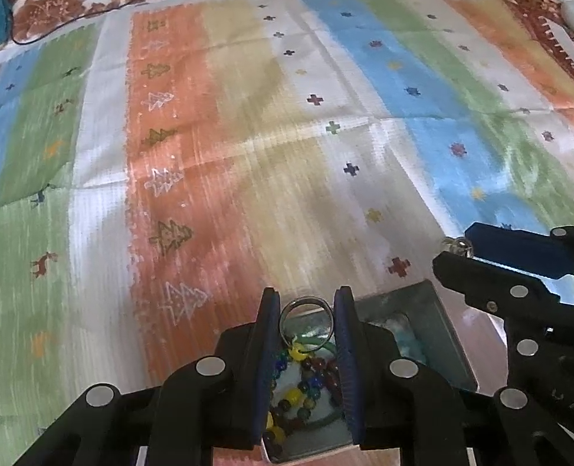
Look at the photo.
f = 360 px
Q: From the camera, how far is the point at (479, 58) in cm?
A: 51.4
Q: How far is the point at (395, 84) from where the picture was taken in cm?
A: 44.5
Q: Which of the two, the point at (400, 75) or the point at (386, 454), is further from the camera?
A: point at (400, 75)
